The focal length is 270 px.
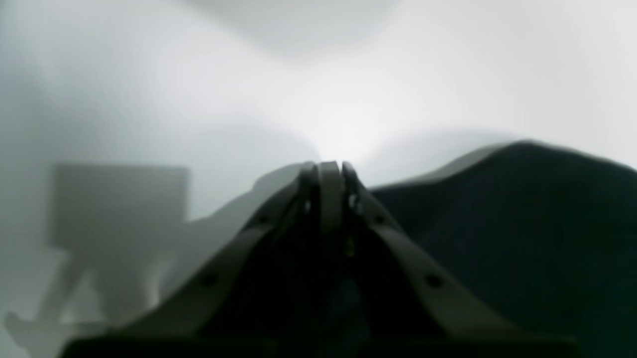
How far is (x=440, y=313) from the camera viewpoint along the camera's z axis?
5.3 centimetres

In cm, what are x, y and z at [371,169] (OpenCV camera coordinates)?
(2.2, -0.6, 12.6)

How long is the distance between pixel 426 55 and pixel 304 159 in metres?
0.07

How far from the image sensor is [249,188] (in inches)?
4.56

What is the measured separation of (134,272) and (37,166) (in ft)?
0.18

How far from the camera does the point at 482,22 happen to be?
0.13m

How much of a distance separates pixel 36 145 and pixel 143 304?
0.249 ft

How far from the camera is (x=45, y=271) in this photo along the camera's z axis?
0.355ft

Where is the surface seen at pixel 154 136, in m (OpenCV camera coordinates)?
(-0.068, -0.018, 0.108)

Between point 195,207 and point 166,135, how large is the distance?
31 mm

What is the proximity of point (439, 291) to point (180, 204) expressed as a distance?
0.10 metres

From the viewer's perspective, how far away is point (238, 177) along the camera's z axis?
0.377ft

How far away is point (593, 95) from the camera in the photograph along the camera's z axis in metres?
0.14

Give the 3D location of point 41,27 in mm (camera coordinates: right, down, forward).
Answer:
(-105, -58, 98)

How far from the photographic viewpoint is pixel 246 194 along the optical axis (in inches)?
4.56

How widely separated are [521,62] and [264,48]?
124 millimetres

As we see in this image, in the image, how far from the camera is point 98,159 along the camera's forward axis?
0.11 meters

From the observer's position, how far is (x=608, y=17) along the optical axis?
138 millimetres
